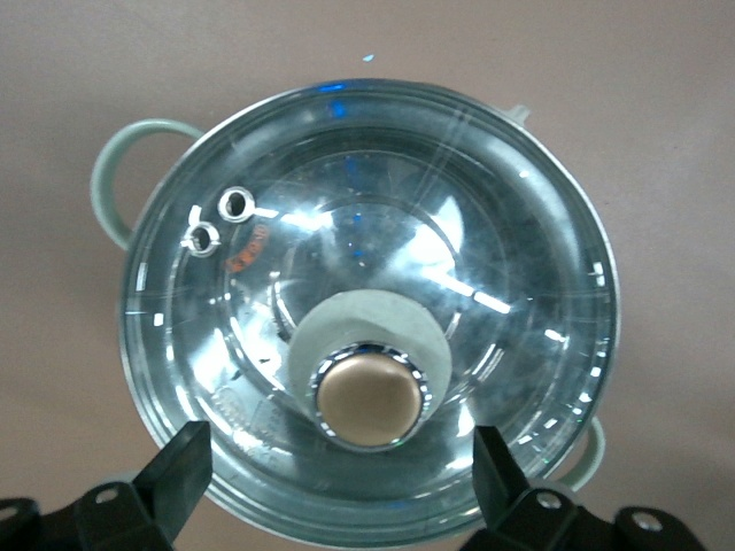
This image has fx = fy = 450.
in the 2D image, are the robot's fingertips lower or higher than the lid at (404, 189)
Lower
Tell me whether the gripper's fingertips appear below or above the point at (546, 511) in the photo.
Above
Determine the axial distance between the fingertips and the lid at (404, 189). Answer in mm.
Approximately 134 mm
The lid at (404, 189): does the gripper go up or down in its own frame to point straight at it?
Up
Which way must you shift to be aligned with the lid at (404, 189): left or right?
Right
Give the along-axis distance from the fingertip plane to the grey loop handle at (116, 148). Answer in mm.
Approximately 51 mm
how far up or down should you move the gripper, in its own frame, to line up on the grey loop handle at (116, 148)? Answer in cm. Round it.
Up 12 cm
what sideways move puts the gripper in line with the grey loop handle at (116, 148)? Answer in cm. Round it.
Left 11 cm
